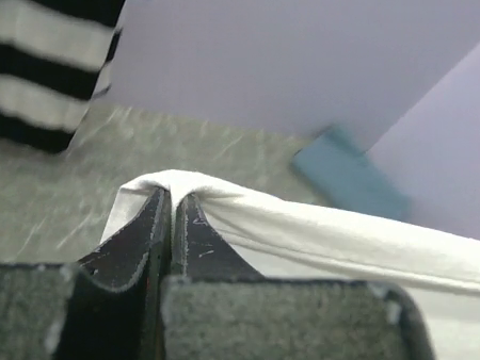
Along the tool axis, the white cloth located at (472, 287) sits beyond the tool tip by 0.8 centimeters.
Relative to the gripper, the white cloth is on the right.
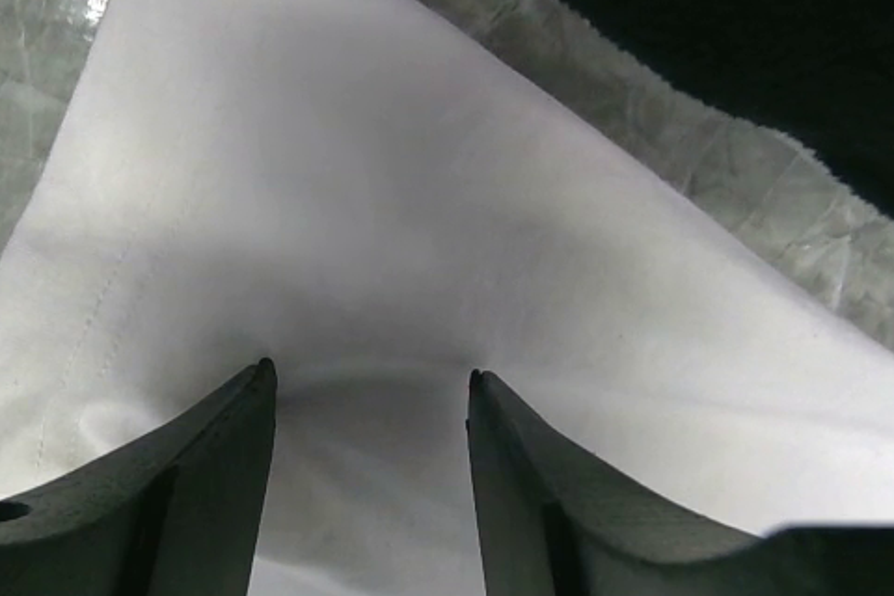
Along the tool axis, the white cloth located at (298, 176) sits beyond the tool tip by 2.7 centimeters.
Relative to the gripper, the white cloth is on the left.
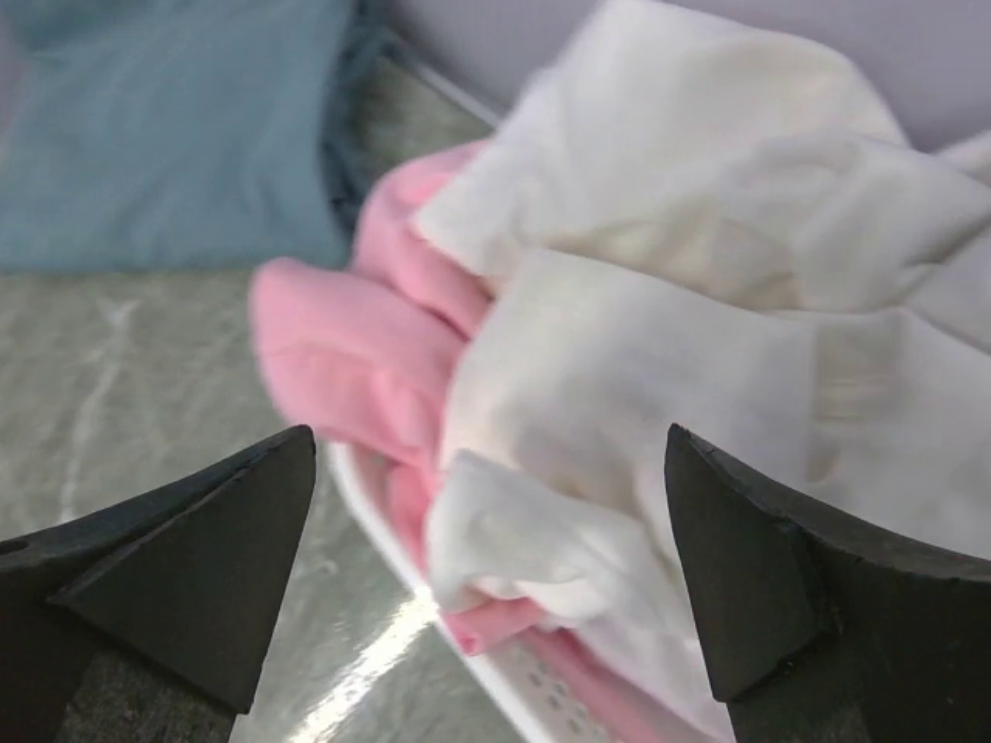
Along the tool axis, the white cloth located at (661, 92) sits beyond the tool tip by 12.0 centimeters.
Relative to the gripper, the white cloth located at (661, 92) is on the right.
